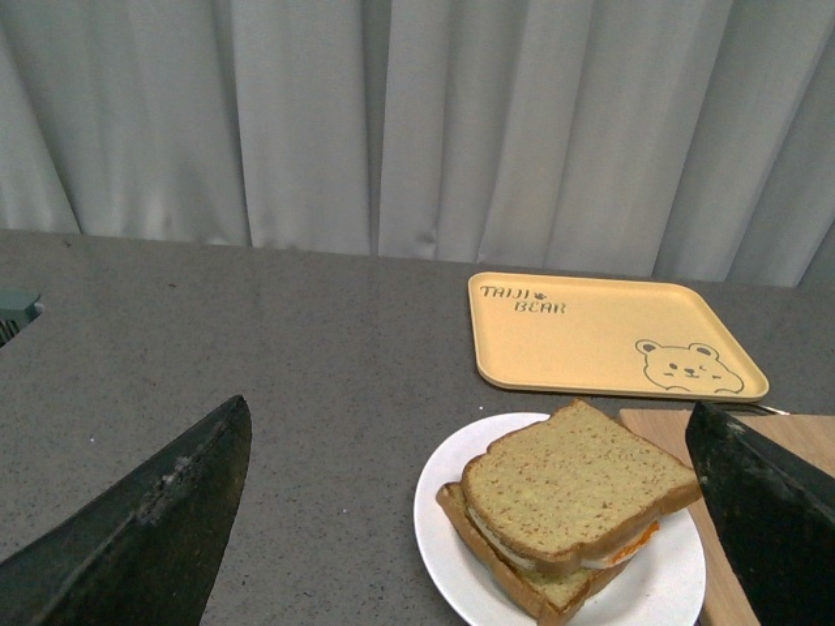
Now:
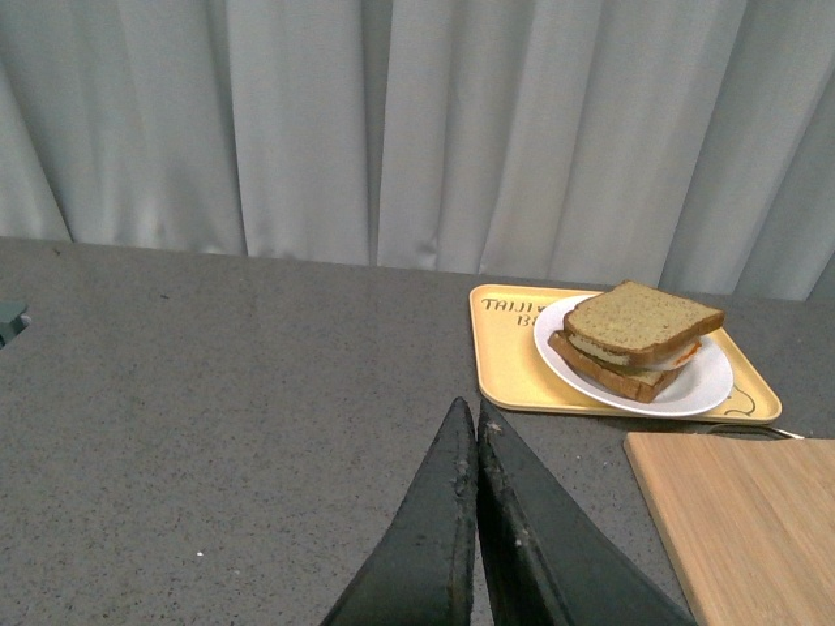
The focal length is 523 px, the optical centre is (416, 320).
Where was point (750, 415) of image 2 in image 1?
[739, 393]
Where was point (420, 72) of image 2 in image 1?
[419, 65]
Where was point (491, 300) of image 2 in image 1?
[489, 287]
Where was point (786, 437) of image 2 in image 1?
[772, 413]
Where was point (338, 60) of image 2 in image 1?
[339, 55]
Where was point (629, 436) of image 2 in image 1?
[621, 412]
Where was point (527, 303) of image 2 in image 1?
[524, 290]
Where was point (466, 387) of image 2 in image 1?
[465, 369]
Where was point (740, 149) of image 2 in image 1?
[730, 138]
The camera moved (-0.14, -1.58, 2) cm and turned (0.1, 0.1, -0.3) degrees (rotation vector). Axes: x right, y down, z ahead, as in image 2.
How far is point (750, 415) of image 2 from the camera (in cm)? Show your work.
Match in image 1: (739, 393)
Lens distortion: small
Corrected for the turn = (739, 393) rotated by (-0.1, -0.1, 0.3) degrees = (737, 396)
Shift in y = 396 − 415 = -19 px
Pixels from centre = 396 − 320 = 76 px
Depth = (focal length × move down − pixels from centre × move ahead) ÷ shift = (523 × (-1.58) − 76 × 2) ÷ (-19) = (-826.34 − 152) ÷ (-19) = -978.34 ÷ (-19) = 51.5 cm
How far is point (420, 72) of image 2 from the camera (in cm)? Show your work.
Match in image 1: (419, 65)
Lens distortion: small
Corrected for the turn = (419, 65) rotated by (-0.1, -0.1, 0.3) degrees = (419, 66)
Shift in y = 66 − 72 = -6 px, too small to triangulate
Estimated depth ≈ 58.6 cm
